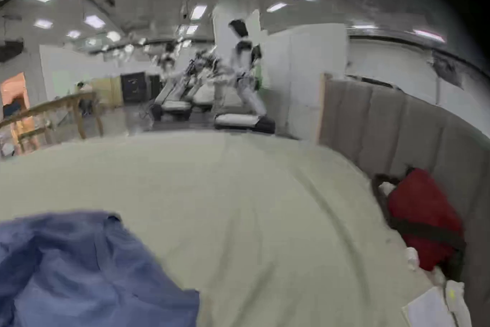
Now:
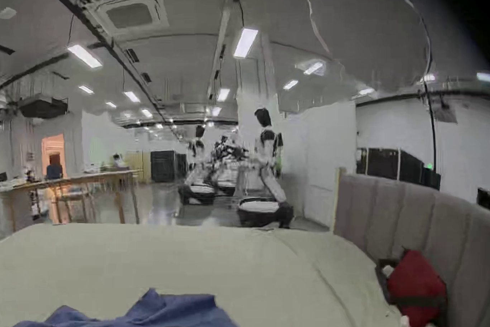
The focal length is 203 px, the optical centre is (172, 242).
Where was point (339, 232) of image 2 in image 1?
[325, 143]
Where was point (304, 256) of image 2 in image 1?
[281, 158]
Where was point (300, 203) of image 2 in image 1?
[282, 120]
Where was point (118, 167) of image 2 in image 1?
[85, 94]
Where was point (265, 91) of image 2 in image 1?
[245, 9]
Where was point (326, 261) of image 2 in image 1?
[309, 165]
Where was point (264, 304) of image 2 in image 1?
[220, 205]
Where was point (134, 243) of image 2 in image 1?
[77, 157]
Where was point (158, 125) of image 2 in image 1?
[127, 48]
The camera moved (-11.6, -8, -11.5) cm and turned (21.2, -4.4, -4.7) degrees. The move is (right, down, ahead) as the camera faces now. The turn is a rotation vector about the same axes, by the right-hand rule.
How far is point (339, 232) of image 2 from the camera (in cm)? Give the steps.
Match in image 1: (325, 143)
Lens distortion: too large to triangulate
Depth by eye ≈ 85.2 cm
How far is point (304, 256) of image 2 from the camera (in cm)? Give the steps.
Match in image 1: (281, 158)
Lens distortion: too large to triangulate
Depth by eye ≈ 68.1 cm
